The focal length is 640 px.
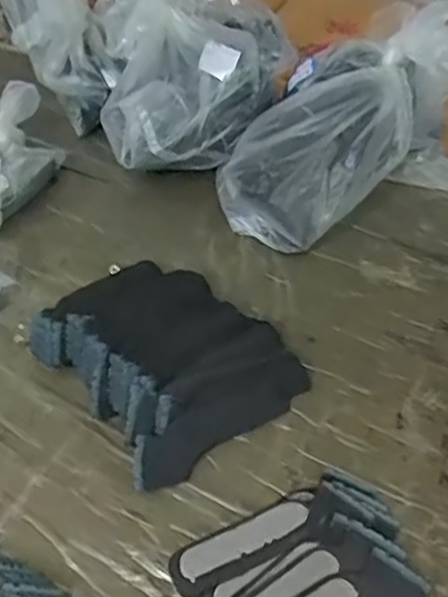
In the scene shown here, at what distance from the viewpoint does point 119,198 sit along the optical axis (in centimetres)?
64.6

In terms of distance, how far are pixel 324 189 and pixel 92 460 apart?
0.30 m

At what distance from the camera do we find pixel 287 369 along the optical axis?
487mm

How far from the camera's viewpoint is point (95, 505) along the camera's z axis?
42.0cm

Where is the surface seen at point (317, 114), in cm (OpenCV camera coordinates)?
(8.2, -16.3, 56.6)

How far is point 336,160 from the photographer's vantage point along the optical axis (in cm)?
56.9

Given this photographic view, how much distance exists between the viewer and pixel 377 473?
0.44m

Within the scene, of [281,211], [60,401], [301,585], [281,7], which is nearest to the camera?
[301,585]

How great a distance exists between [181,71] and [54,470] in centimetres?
38.8

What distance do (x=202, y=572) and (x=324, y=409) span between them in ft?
0.48

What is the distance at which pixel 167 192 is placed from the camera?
65.1 centimetres

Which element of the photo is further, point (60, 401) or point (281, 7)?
point (281, 7)

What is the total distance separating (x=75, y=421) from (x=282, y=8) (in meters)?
0.74

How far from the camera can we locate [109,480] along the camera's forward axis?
0.43 m

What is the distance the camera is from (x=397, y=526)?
0.41 metres

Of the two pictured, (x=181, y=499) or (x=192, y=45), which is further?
(x=192, y=45)

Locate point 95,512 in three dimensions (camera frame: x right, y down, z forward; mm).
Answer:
(-82, 136, 416)

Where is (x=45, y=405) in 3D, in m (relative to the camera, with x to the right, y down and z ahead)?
(-0.131, 0.078, 0.470)

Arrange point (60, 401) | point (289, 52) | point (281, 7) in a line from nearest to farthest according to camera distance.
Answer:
point (60, 401), point (289, 52), point (281, 7)

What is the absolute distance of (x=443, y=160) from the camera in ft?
2.21

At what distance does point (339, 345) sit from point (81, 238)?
0.26 m

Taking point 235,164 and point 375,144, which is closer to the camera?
point 235,164

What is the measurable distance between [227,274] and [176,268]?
0.04m
